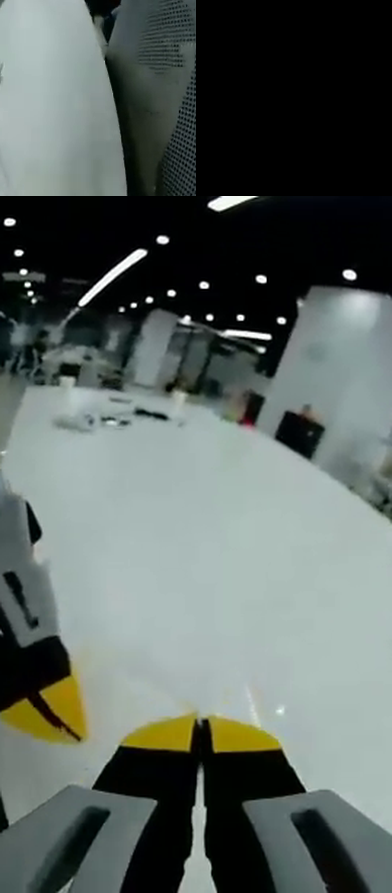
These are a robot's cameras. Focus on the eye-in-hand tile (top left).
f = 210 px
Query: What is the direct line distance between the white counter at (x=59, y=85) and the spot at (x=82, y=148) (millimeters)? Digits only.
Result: 92
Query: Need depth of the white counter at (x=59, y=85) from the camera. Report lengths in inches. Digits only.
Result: 10.3
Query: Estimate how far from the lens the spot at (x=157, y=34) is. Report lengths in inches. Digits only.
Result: 7.3
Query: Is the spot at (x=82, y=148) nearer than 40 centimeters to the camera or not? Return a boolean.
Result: true
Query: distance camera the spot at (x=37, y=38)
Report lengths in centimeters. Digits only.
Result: 33.7
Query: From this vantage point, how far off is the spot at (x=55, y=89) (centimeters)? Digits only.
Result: 25.7
